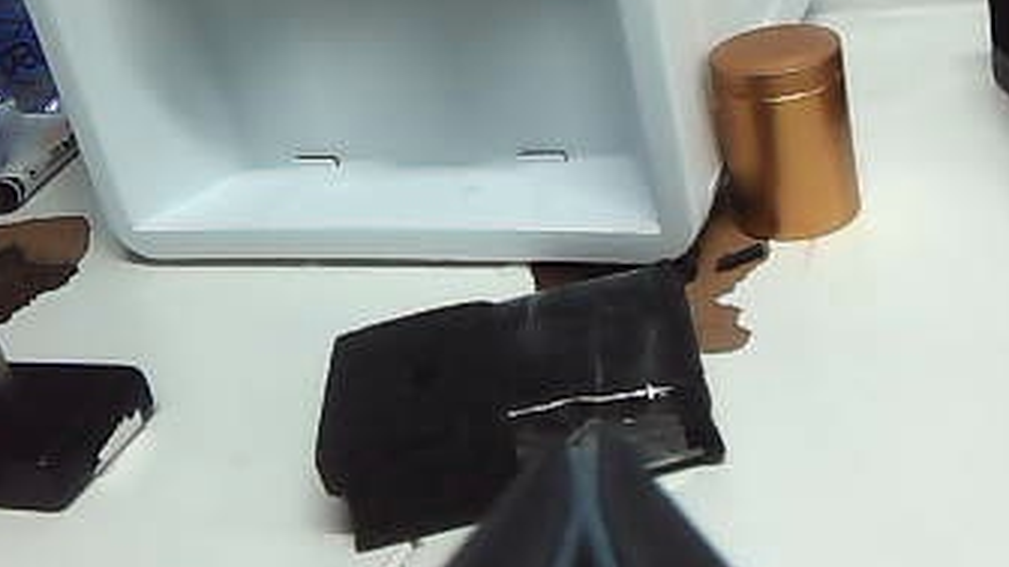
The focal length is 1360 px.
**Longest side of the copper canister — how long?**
2.8 in

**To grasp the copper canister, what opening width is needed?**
1.7 in

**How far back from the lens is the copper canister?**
17.7 in

